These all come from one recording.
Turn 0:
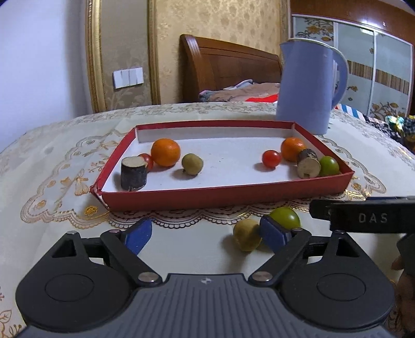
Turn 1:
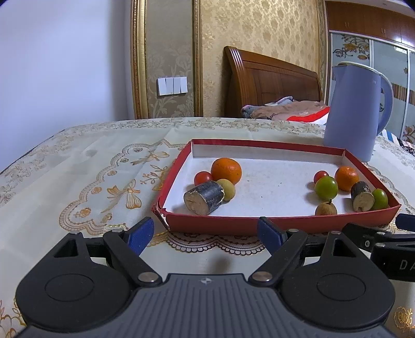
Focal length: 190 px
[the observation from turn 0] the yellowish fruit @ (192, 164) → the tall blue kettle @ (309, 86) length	34.3 centimeters
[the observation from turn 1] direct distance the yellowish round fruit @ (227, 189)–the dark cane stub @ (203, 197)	4.2 centimeters
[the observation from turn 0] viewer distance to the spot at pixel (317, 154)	29.3 centimeters
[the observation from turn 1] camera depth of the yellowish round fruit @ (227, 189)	23.5 centimeters
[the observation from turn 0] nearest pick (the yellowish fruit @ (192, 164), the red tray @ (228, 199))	The red tray
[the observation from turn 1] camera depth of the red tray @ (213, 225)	18.2 centimeters
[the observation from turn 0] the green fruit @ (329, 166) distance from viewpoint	23.5 centimeters
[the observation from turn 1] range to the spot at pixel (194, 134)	48.0 centimeters
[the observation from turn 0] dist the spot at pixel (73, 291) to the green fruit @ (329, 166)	29.3 centimeters
